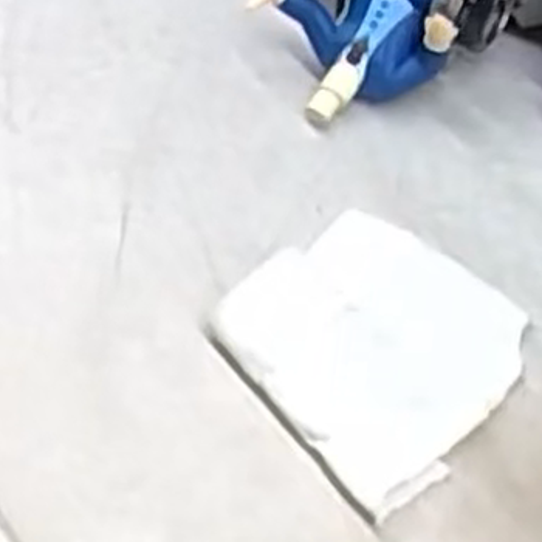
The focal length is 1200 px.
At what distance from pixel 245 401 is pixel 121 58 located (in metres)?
0.112

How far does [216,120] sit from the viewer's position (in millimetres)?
311

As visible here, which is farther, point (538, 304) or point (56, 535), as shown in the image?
point (538, 304)

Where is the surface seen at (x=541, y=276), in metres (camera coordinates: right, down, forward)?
(0.065, 0.001, 0.287)

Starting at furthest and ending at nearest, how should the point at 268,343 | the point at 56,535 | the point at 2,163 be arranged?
the point at 2,163 → the point at 268,343 → the point at 56,535

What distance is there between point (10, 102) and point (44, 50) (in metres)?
0.023

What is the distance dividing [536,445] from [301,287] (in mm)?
61

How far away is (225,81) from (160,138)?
3.0 cm

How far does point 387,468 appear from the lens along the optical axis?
24.4 cm

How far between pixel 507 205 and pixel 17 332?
0.409ft

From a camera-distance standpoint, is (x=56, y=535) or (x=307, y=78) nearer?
(x=56, y=535)

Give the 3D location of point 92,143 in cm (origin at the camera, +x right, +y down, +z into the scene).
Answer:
(-4.4, -3.2, 29.6)

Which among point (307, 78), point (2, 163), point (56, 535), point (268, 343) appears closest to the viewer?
point (56, 535)

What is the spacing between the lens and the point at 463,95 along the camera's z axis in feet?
1.080

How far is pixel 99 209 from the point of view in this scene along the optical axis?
285mm

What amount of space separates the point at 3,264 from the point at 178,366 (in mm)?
48

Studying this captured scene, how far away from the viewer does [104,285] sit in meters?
0.273

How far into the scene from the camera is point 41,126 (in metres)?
0.300

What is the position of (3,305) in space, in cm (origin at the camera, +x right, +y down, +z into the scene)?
(-5.9, 0.8, 26.5)

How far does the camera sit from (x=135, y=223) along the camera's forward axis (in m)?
0.286

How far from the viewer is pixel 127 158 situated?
0.970 feet

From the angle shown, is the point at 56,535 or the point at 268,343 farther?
the point at 268,343

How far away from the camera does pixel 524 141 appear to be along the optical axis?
319 millimetres
